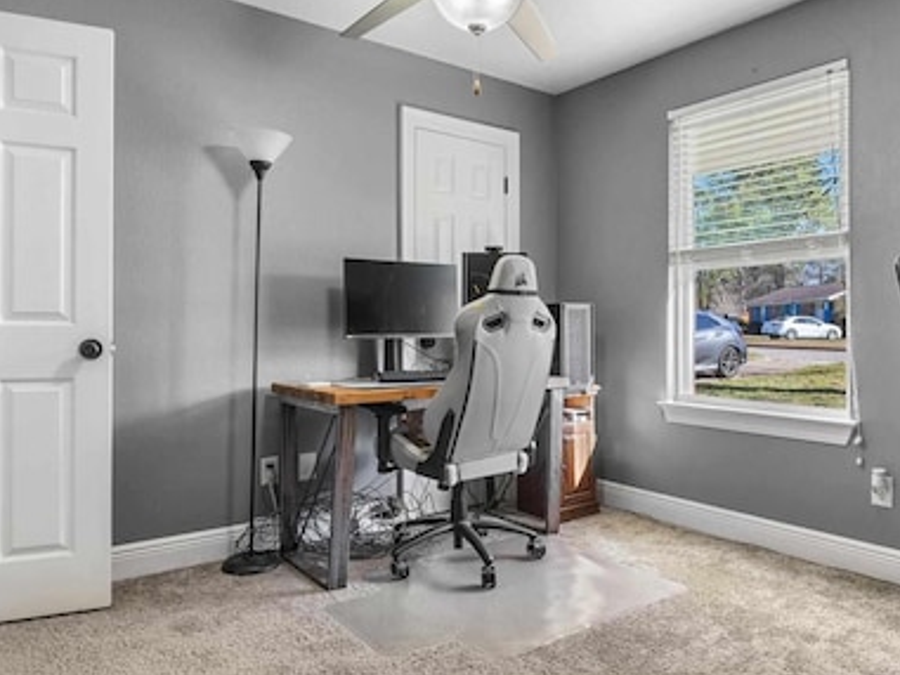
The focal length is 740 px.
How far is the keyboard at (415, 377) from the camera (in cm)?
329.2
